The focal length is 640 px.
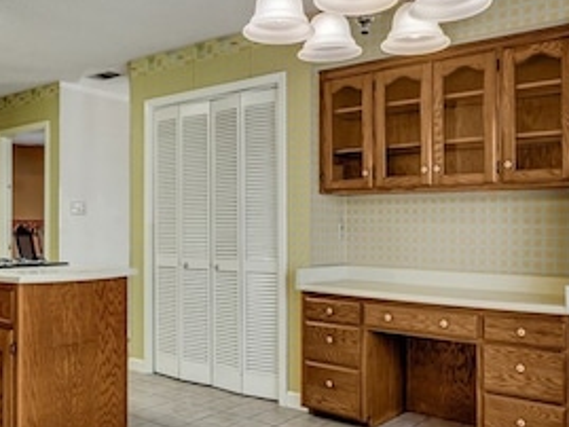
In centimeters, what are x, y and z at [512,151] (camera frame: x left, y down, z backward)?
(-117, -32, -336)

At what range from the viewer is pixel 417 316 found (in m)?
3.43

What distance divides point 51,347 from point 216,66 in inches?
93.8

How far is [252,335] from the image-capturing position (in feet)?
14.2

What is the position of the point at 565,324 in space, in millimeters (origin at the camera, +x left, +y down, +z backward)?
(-1288, 513, -2995)

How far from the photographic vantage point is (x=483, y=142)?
11.5 ft

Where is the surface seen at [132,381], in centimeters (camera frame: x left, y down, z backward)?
(116, 128, -477)

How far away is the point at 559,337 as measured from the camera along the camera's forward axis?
3006mm

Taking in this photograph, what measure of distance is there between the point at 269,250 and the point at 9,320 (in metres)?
1.82

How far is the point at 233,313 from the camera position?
175 inches

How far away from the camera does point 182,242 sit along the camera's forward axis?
15.6 ft

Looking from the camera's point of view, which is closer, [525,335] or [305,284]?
[525,335]

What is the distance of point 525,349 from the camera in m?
3.10

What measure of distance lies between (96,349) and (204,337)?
4.87 feet

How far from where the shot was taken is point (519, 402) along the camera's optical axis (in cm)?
313

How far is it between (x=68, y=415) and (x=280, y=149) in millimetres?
2090

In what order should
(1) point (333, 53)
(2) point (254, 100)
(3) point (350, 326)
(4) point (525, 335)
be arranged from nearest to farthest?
1. (1) point (333, 53)
2. (4) point (525, 335)
3. (3) point (350, 326)
4. (2) point (254, 100)

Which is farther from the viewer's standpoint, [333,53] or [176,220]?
[176,220]

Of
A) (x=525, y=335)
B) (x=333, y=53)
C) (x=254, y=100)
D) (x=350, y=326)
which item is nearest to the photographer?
(x=333, y=53)

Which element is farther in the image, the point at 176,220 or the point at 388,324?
the point at 176,220

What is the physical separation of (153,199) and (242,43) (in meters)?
1.41

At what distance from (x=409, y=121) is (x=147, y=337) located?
2658 mm

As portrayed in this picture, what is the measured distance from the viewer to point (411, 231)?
4.07 m
